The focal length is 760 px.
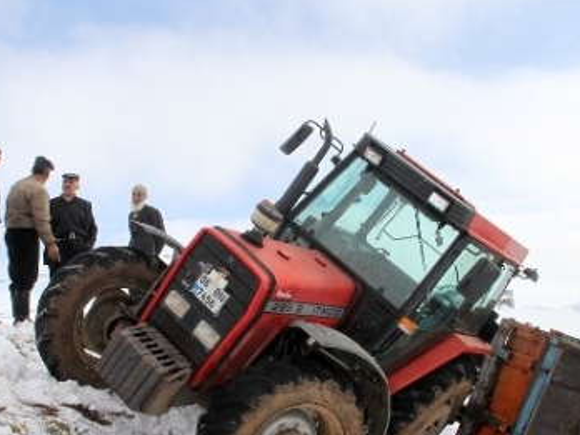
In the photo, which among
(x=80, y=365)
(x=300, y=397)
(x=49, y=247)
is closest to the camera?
(x=300, y=397)

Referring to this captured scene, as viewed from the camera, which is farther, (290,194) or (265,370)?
(290,194)

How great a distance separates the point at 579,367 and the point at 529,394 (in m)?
0.38

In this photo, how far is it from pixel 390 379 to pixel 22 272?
384 cm

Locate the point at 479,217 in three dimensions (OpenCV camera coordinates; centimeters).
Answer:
(135, 0, 548)

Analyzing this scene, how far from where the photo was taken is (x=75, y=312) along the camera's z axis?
17.2 ft

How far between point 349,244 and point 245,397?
5.73ft

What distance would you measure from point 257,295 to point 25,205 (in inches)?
141

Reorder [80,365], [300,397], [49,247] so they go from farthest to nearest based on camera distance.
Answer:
1. [49,247]
2. [80,365]
3. [300,397]

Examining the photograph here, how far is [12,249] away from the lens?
7.30 metres

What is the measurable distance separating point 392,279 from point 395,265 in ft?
0.37

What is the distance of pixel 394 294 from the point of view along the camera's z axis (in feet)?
17.5

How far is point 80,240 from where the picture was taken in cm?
833

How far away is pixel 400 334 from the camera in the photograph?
5.38 metres

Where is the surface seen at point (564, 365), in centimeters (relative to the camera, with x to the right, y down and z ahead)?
(185, 100, 522)

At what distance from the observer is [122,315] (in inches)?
210

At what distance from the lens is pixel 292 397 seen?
4.27 meters

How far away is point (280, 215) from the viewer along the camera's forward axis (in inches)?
204

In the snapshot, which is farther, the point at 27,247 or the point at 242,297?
the point at 27,247

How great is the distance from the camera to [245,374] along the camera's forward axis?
14.1 ft

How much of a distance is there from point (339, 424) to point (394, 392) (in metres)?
1.02

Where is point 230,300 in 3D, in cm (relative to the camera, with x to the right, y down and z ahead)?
(-36, 51, 464)

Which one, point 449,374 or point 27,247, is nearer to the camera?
point 449,374
